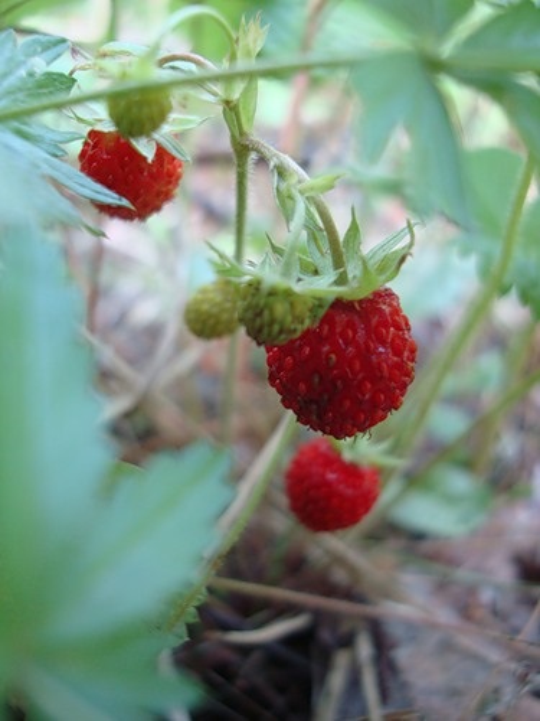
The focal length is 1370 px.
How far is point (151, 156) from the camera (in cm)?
13.1
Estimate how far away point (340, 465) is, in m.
0.156
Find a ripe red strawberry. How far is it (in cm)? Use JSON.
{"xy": [347, 365], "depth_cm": 12.4}
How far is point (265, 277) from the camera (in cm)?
11.8
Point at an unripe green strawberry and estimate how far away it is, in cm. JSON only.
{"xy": [275, 312], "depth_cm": 11.7}
